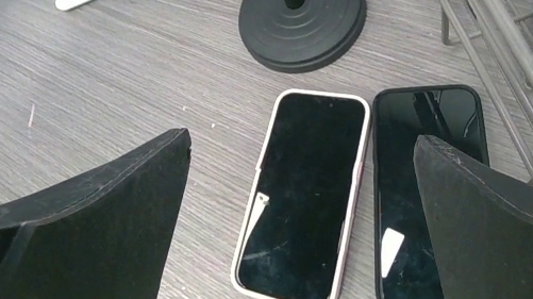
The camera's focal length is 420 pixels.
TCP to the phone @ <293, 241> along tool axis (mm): 23
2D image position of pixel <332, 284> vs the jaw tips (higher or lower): lower
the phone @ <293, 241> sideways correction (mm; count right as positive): -7
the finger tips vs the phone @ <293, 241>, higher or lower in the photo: higher
